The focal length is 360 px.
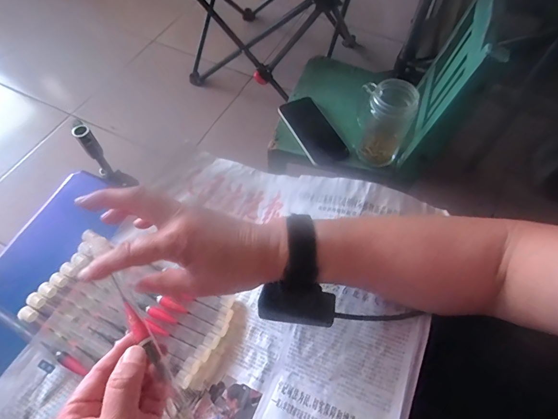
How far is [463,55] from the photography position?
21.29 inches

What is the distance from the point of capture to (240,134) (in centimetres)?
117.7

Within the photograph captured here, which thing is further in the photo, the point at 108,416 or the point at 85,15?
the point at 85,15

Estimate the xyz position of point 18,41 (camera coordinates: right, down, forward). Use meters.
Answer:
(-1.241, -0.801, 1.726)

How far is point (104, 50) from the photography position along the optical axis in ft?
5.73

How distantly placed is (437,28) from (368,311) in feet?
2.40

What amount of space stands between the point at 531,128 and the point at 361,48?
59.4cm

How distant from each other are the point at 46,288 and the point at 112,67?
169.0 cm

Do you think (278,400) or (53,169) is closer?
(278,400)

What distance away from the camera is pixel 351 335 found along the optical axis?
0.36m

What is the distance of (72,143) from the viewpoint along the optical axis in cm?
105.4

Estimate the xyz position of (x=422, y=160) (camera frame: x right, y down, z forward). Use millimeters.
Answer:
(253, -86, 636)

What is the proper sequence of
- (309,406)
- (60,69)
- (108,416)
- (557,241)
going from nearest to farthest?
(108,416) < (557,241) < (309,406) < (60,69)

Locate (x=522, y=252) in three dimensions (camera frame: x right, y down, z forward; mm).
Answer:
(193, 34, 286)

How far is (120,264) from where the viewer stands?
0.920 ft

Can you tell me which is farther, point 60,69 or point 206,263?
point 60,69

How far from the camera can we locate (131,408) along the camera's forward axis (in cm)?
24.1

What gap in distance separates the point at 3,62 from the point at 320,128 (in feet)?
6.25

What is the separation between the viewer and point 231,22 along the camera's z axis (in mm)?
1149

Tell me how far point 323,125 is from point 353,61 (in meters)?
0.71

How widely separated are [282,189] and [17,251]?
343mm

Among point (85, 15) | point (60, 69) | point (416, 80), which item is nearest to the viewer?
point (416, 80)

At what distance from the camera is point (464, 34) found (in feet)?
1.89
